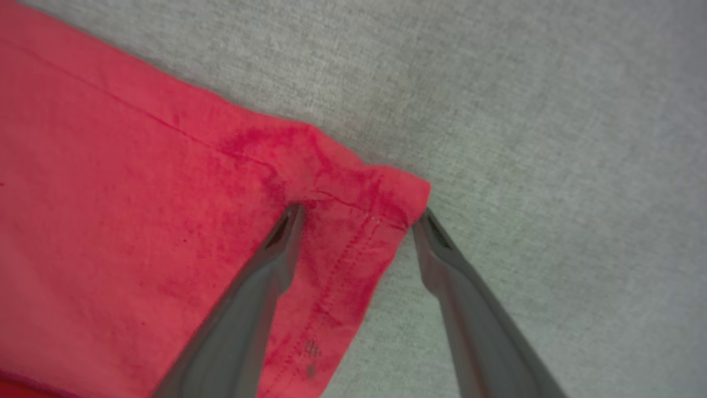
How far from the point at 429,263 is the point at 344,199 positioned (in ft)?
0.117

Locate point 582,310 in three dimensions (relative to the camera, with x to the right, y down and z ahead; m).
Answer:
(0.102, 0.051, 0.114)

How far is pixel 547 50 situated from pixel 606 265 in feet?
0.299

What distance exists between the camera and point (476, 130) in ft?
0.304

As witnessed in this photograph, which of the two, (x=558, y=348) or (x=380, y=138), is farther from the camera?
(x=558, y=348)

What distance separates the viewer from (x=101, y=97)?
0.279 feet

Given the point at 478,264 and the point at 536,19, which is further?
the point at 478,264

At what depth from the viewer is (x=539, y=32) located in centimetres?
8.6

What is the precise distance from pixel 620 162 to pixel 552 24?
57 millimetres

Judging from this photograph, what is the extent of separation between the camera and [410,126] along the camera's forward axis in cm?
9.2

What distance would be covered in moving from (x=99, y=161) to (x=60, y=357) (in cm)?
9.4

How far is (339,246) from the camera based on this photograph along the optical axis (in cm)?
10.1

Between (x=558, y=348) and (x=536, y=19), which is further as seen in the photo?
(x=558, y=348)

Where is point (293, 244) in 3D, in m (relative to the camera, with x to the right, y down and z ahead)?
(-0.019, 0.016, 0.088)

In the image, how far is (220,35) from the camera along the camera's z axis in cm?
8.4

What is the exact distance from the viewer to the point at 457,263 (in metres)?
0.077

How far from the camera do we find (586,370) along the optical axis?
0.410 feet

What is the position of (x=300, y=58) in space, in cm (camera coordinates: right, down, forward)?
(-1.7, -4.3, 8.6)

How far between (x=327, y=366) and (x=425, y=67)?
0.406 ft

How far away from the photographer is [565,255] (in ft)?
0.349

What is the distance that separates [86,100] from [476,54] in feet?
0.422
